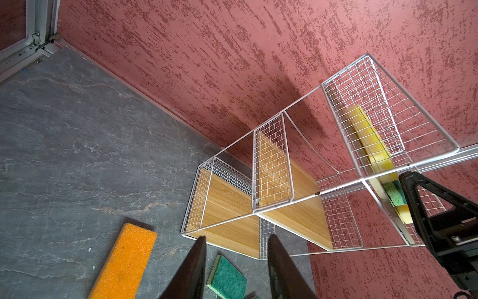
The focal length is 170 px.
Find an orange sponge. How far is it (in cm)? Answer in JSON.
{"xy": [118, 279], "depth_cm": 29.5}
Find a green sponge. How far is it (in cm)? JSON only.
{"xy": [226, 282], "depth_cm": 43.8}
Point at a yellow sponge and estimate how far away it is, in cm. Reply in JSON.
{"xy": [374, 145], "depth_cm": 24.4}
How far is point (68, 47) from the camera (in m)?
0.40
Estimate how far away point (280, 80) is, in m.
0.46
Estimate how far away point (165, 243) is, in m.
0.39
